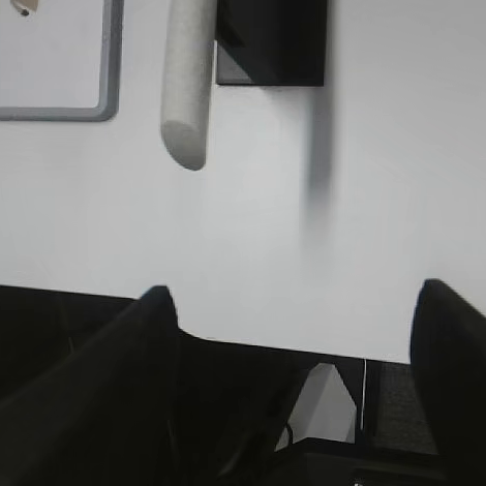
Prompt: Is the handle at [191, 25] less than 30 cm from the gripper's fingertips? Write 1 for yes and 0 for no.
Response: 1

